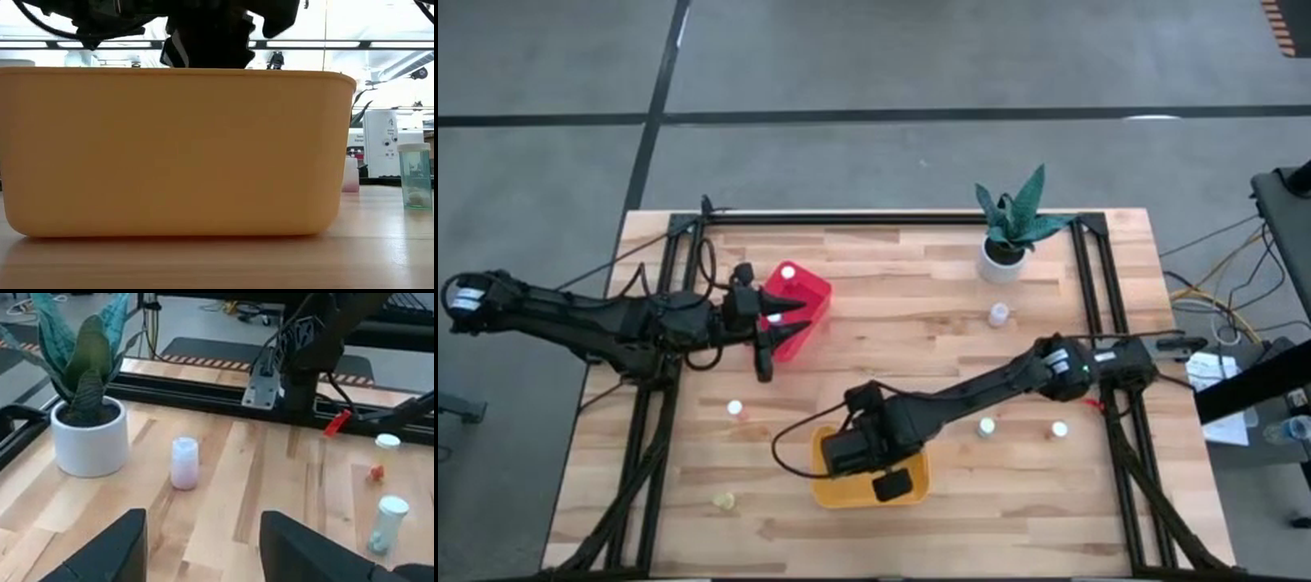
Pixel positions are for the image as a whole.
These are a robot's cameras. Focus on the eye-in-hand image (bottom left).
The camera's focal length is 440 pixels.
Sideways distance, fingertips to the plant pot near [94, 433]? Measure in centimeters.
Close to 10 centimeters to the left.
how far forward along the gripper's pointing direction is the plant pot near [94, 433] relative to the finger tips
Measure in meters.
0.41 meters in the pointing direction.
